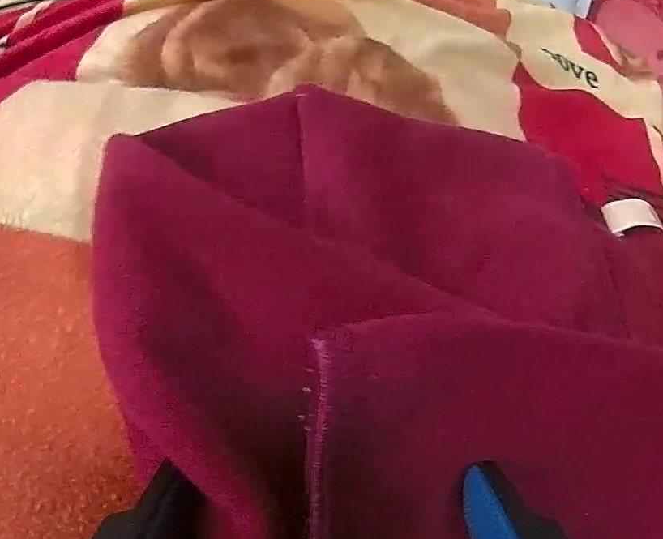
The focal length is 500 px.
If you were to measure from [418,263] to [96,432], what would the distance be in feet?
0.324

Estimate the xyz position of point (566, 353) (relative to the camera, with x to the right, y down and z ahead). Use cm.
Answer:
(6.2, 2.0, 12.0)

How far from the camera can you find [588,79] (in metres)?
0.361

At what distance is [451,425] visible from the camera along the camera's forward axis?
10.9 cm

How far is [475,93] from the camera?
11.17 inches

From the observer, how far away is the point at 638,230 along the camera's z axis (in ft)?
0.595

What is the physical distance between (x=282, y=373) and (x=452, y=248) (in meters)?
0.060

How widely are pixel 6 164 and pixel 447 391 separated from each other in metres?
0.154

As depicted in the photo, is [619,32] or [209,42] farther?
[619,32]

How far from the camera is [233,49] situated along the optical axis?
0.228 meters

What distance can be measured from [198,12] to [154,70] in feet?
0.160

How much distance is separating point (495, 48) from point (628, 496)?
30.1cm

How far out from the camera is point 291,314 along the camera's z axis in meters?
0.114

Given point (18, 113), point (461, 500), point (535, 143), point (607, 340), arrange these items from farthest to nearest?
point (535, 143), point (18, 113), point (607, 340), point (461, 500)

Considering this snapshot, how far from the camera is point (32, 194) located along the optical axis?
0.455ft

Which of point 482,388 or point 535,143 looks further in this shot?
point 535,143

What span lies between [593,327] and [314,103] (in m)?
0.108

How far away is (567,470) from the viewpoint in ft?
0.364

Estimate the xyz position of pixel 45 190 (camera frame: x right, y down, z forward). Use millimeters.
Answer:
(-90, -28, 140)

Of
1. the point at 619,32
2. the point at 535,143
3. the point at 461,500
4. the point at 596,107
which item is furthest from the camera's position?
the point at 619,32

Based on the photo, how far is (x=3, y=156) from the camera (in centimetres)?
14.2

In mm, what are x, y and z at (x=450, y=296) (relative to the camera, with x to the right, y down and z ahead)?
(31, 7, 128)
